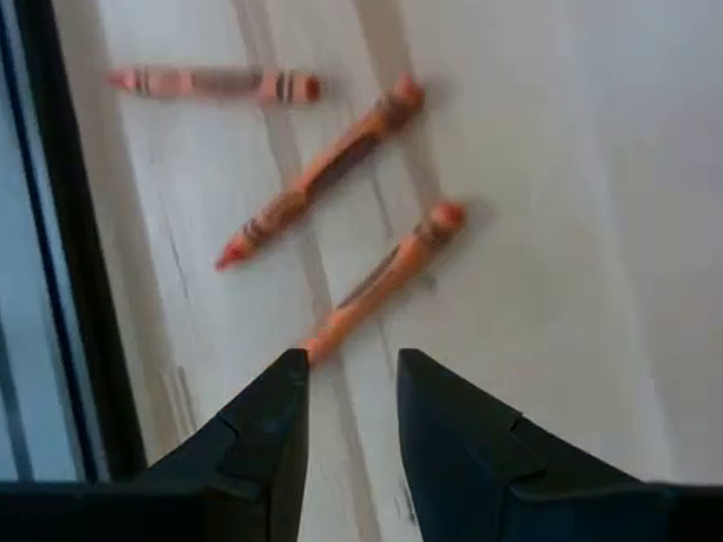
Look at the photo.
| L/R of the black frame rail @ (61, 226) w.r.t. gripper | left |
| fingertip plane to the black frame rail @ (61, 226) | 11 centimeters |
